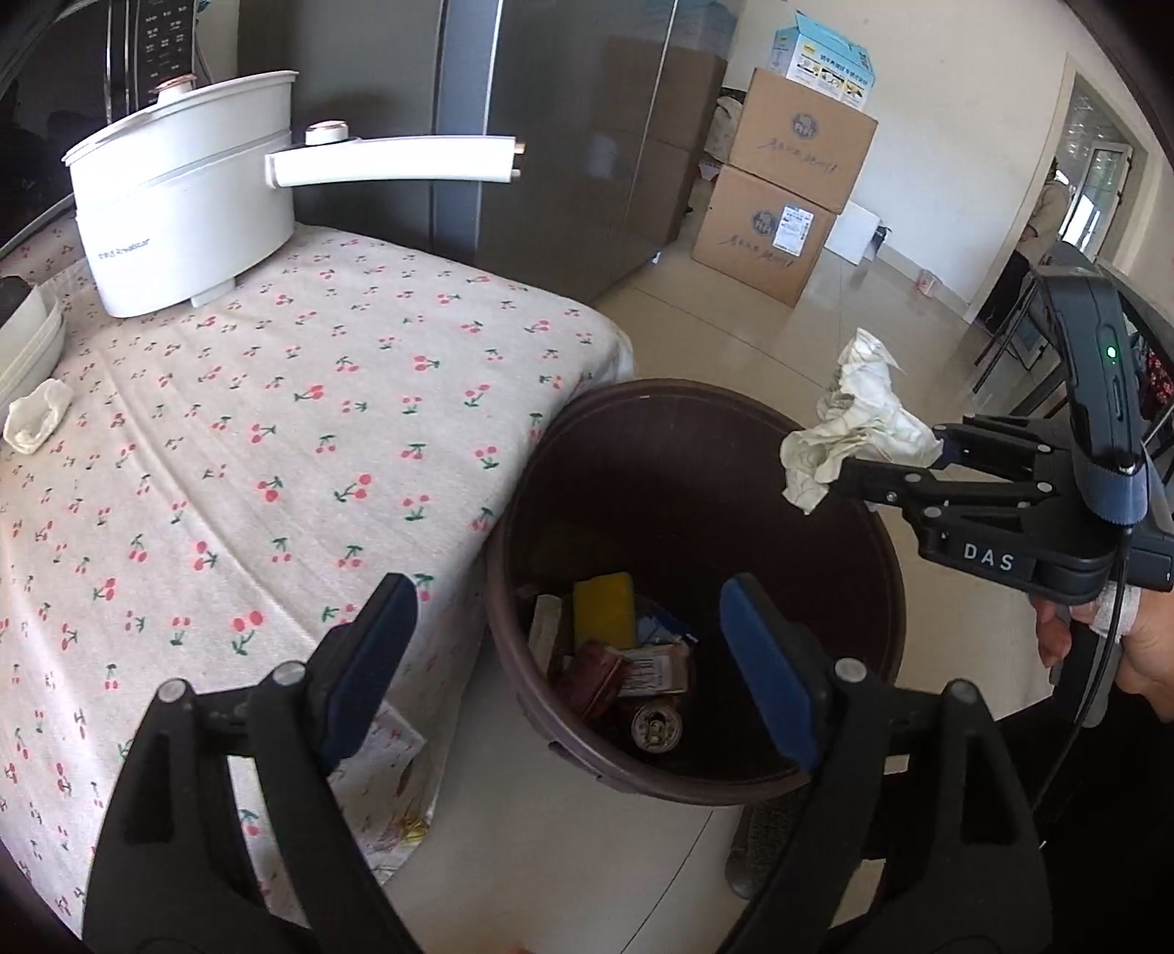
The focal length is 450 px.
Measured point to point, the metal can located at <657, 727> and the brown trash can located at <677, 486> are 21.2 centimetres apart.
